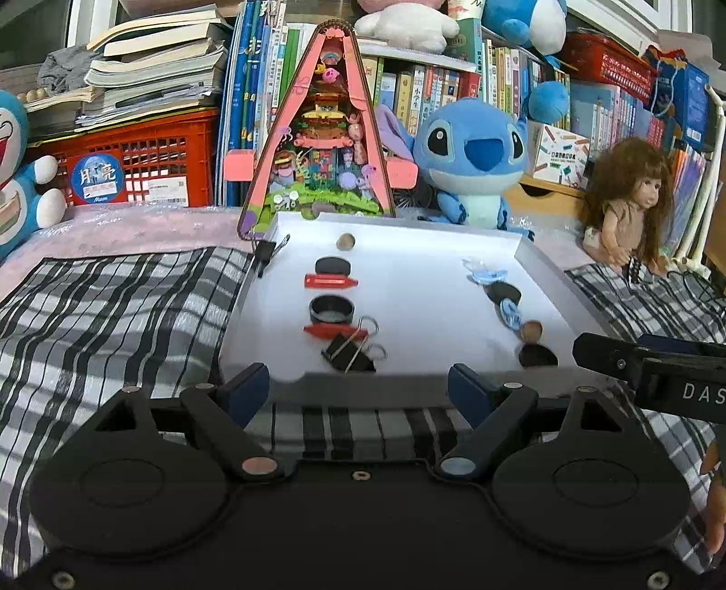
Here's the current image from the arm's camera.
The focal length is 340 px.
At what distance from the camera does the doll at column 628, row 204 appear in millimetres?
421 millimetres
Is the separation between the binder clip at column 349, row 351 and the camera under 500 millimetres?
yes
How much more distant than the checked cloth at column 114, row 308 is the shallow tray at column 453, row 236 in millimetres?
151 millimetres
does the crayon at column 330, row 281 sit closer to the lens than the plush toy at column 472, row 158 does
yes
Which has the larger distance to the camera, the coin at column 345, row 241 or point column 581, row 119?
point column 581, row 119
